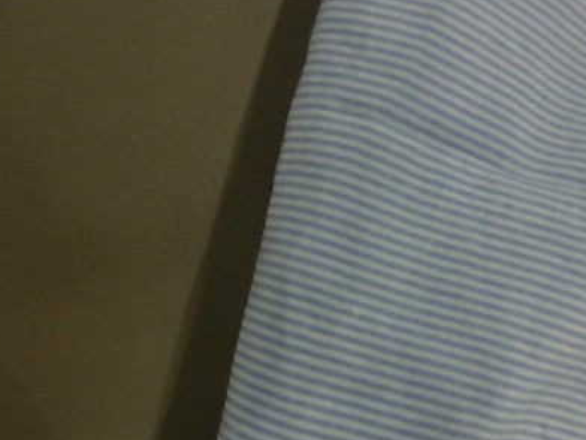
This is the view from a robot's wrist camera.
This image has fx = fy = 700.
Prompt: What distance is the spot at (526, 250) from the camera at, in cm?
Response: The spot at (526, 250) sits about 18.3 centimeters away.

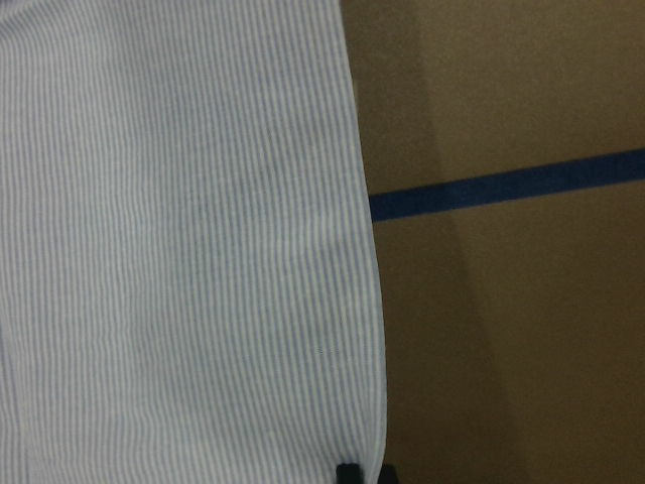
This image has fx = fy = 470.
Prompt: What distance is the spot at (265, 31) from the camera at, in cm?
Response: The spot at (265, 31) sits about 17.1 centimeters away.

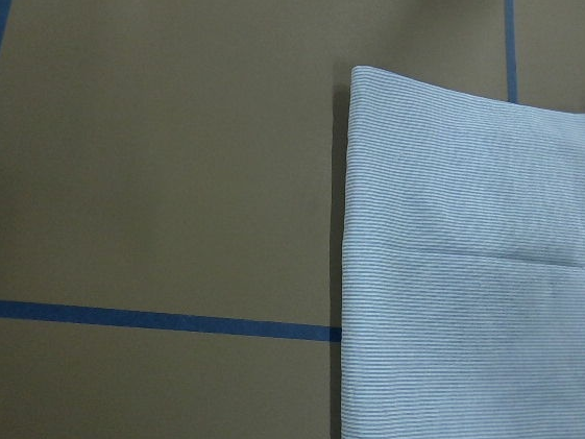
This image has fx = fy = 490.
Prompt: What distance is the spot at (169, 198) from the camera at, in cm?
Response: The spot at (169, 198) sits about 31.7 centimeters away.

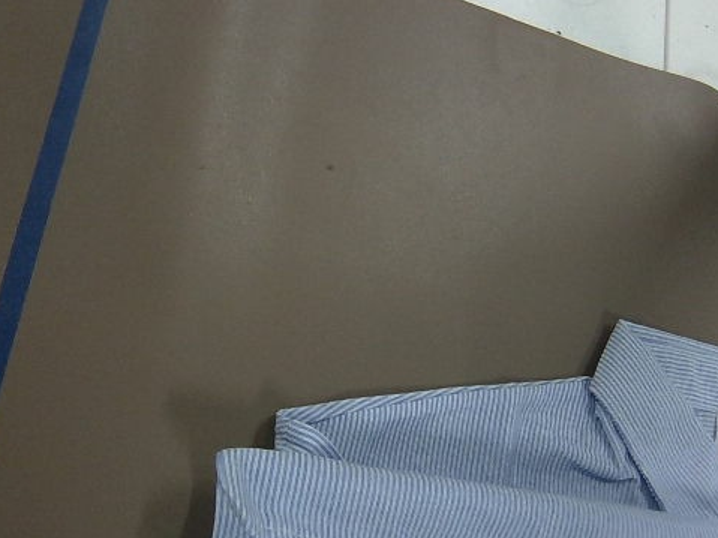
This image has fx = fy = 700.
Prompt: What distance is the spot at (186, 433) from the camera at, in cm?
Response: The spot at (186, 433) sits about 28.5 centimeters away.

